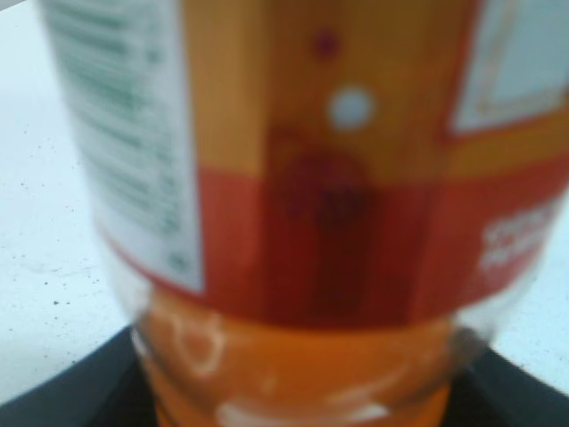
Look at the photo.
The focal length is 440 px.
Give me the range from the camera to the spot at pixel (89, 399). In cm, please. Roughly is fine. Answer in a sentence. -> The distance between the lens and the spot at pixel (89, 399) is 7 cm.
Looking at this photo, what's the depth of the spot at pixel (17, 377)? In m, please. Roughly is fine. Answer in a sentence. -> In camera coordinates, the spot at pixel (17, 377) has a depth of 0.13 m.
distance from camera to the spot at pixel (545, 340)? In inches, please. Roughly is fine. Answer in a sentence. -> The spot at pixel (545, 340) has a depth from the camera of 6 in.
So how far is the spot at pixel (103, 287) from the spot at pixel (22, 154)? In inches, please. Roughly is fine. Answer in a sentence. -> The spot at pixel (22, 154) lies at a distance from the spot at pixel (103, 287) of about 4 in.
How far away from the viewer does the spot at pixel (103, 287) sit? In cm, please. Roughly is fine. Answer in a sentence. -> Seen from the camera, the spot at pixel (103, 287) lies at a depth of 16 cm.
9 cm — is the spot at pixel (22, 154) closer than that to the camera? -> no
